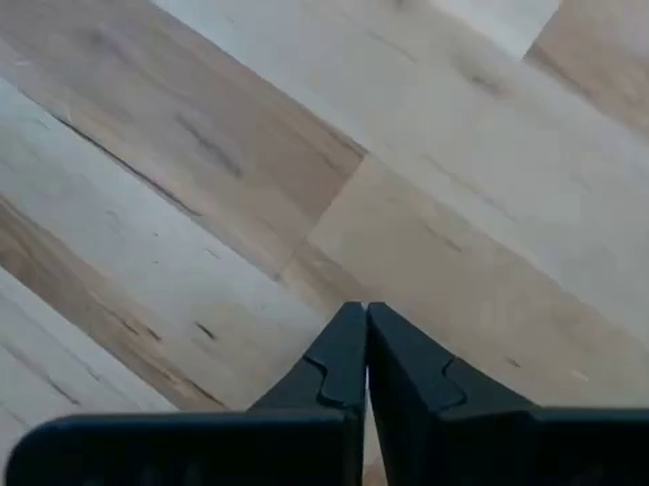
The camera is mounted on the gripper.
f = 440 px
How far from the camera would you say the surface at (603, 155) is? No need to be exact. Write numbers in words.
Eleven centimetres.
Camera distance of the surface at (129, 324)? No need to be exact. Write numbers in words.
Twelve centimetres.
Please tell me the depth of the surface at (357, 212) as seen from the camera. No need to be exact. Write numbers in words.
Twelve centimetres.
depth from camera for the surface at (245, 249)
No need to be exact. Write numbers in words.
Twelve centimetres.
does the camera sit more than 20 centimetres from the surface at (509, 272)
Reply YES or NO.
NO.
